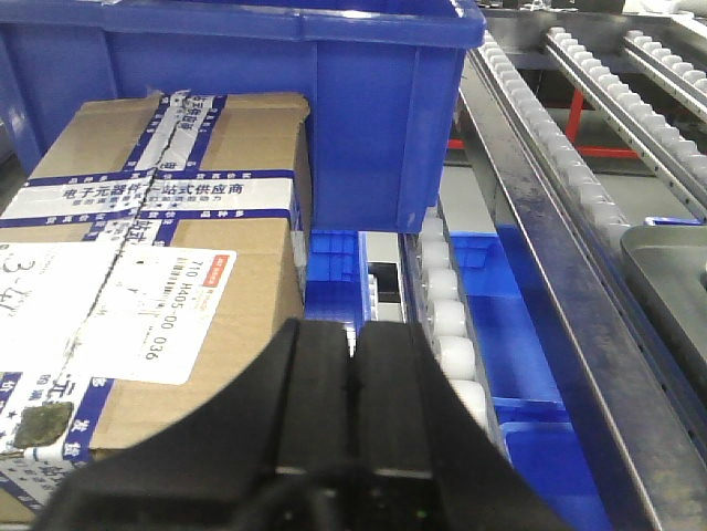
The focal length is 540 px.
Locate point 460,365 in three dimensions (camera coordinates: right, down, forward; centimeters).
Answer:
(8.4, 8.8, 38.3)

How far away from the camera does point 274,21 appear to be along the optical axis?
32.1cm

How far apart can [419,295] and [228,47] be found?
0.24 m

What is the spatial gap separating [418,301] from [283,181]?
0.18 metres

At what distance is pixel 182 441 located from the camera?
71mm

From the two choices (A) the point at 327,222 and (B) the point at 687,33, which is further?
(B) the point at 687,33

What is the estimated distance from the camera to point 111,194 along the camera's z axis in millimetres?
302

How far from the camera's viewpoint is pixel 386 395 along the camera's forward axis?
89 millimetres

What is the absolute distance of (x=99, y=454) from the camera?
19.7cm

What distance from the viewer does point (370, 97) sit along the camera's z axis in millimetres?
370

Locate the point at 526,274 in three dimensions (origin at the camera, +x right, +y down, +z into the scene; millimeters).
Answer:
(135, 25, 395)

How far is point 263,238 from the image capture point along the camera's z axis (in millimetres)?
277

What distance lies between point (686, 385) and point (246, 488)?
1.059ft

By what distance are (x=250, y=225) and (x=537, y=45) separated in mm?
931

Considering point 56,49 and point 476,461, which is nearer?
point 476,461

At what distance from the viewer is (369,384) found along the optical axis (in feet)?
0.30

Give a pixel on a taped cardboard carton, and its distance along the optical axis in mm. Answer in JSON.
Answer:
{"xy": [154, 276], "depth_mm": 255}

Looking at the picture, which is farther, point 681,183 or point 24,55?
point 681,183
